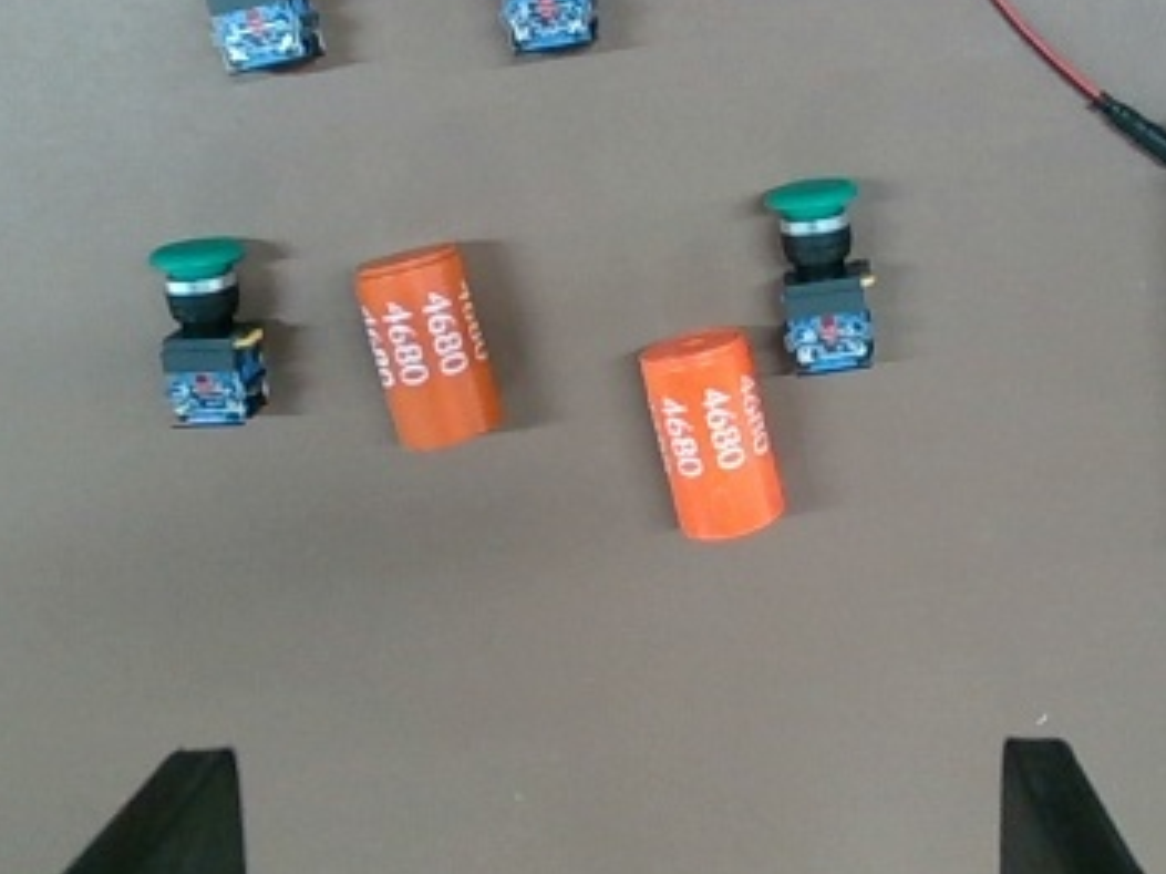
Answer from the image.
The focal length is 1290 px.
**Question:** Suppose the left side of the image were blacked out. Would the green-capped button seen at (815, 197) be hidden?
**Answer:** no

**Question:** If the image is turned a quarter turn clockwise, does the orange cylinder seen at (416, 314) end up higher or lower than the green-capped button seen at (815, 197)?
**Answer:** higher

